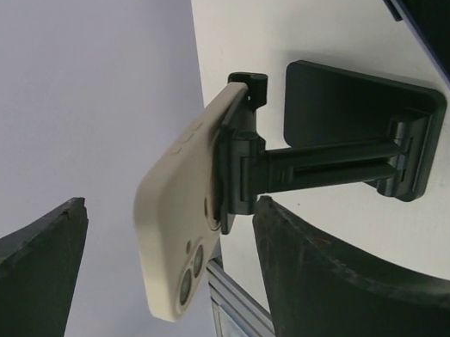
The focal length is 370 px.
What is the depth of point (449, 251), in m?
0.214
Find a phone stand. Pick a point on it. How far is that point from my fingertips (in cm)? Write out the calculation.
Where the fingertips would meet: at (173, 202), depth: about 14.9 cm
Phone stand: at (362, 119), depth: about 23.0 cm
Forward = object depth - fingertip depth = 23.0 - 14.9 = 8.1 cm
Right of the fingertips: about 11.7 cm
Down from the fingertips: about -4.2 cm
Distance = sqrt(forward^2 + right^2 + down^2) = sqrt(8.1^2 + 11.7^2 + (-4.2)^2) = 14.8 cm
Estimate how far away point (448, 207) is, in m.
0.207
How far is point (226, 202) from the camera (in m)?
0.194
